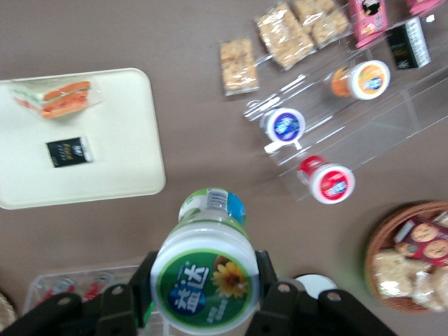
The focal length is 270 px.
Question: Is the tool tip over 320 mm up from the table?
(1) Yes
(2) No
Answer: 1

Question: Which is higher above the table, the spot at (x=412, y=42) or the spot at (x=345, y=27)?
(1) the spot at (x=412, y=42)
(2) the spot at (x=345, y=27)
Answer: 1

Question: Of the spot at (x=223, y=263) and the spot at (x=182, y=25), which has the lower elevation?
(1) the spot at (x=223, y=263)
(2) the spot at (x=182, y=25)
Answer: 2

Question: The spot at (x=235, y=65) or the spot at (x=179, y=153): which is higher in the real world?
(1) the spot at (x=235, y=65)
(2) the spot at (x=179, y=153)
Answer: 1

